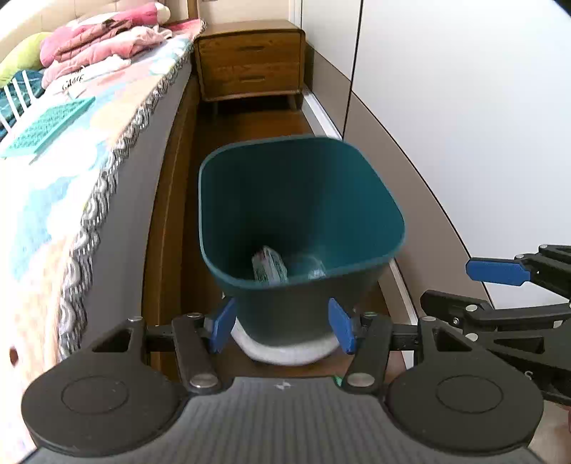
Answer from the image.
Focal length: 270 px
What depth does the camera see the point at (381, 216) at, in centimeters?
32 centimeters
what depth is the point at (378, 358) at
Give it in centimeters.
7 centimeters
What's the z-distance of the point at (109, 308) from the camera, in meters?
0.27 meters
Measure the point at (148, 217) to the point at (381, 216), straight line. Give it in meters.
0.41 meters
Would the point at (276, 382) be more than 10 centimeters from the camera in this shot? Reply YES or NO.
NO
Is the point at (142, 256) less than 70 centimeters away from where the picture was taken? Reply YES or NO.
YES
